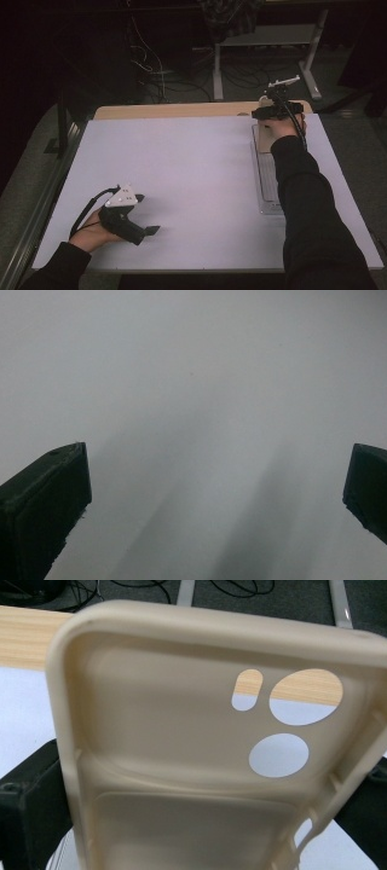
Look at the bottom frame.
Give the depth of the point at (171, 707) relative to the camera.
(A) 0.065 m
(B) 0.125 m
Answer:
A
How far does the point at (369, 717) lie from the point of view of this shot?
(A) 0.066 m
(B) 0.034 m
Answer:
A
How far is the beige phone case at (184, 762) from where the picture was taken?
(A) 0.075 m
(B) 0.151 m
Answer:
A
